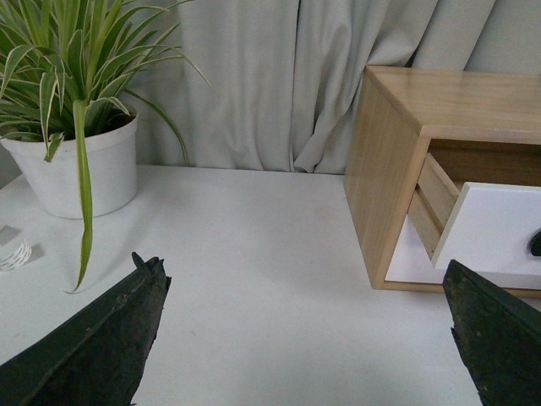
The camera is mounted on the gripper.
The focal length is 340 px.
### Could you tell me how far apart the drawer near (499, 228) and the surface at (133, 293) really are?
about 262 mm

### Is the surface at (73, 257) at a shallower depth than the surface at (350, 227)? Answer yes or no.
yes

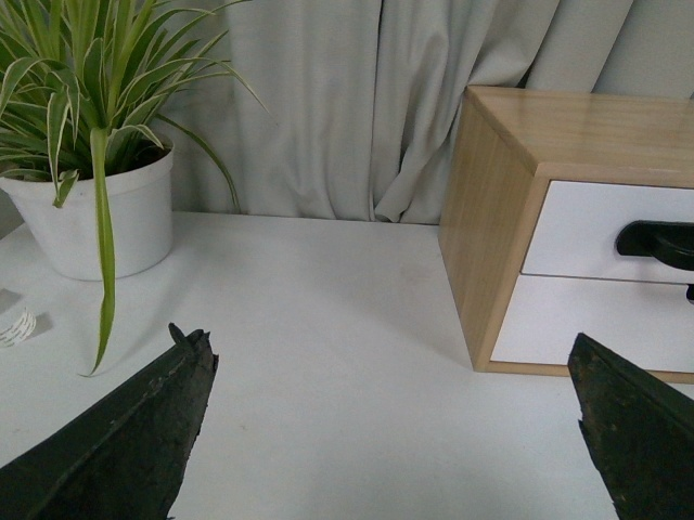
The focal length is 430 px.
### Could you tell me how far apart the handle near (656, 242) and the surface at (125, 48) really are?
about 468 mm

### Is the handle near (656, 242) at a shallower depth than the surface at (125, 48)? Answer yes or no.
yes

